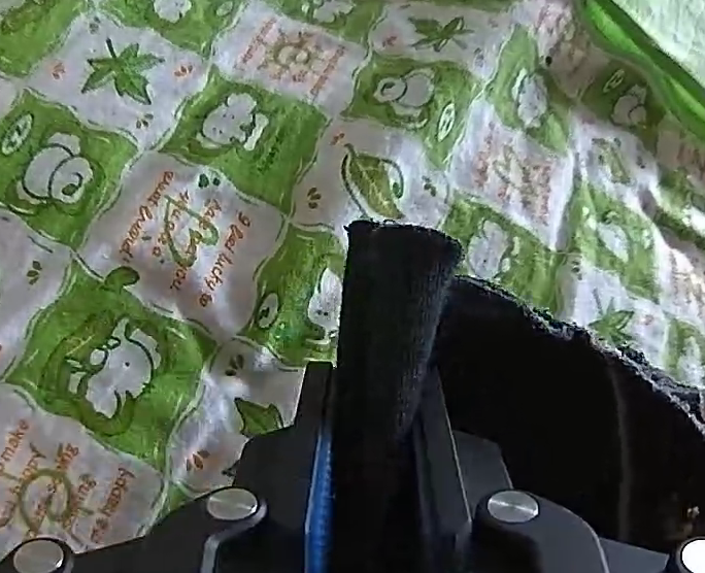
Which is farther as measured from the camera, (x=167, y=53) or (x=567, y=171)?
(x=567, y=171)

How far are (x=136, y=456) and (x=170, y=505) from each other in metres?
0.01

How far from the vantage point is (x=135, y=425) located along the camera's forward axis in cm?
14.7

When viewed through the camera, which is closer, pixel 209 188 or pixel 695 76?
pixel 209 188

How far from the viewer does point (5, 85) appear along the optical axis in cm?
16.9

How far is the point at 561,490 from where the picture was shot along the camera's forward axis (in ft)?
0.42

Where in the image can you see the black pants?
(550,395)

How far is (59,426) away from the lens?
0.462 feet

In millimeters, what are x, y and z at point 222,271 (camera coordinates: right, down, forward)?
(-35, -4, 169)

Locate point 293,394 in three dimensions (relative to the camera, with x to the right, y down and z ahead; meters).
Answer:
(-0.015, 0.028, 0.162)

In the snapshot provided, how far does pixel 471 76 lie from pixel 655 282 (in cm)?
10.6

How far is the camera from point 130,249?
164 mm

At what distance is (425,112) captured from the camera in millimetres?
201

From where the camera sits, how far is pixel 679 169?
0.863 feet

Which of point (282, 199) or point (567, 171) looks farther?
point (567, 171)

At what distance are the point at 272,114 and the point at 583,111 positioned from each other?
5.40 inches

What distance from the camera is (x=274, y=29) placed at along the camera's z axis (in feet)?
0.71

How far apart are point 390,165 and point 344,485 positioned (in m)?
0.11
